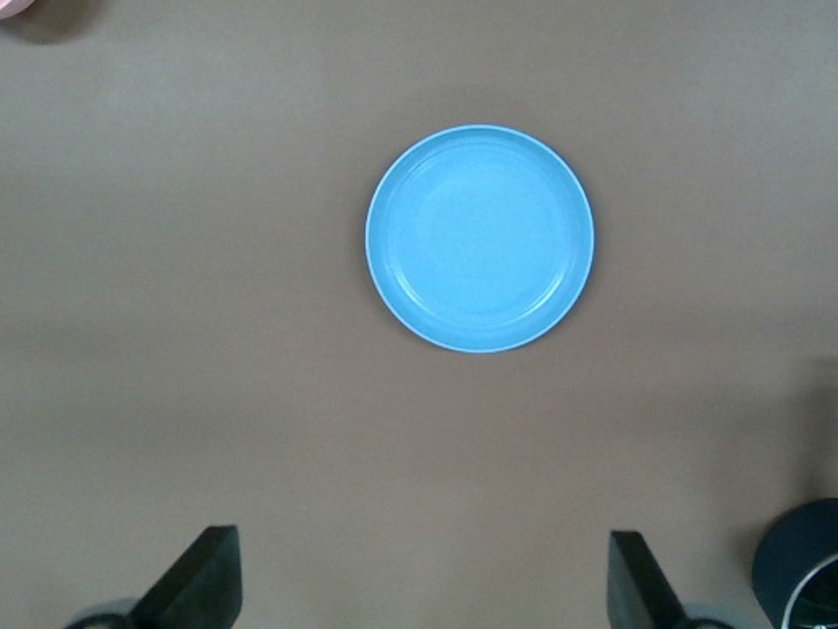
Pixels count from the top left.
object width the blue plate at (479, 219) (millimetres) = 197
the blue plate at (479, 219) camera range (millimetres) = 553
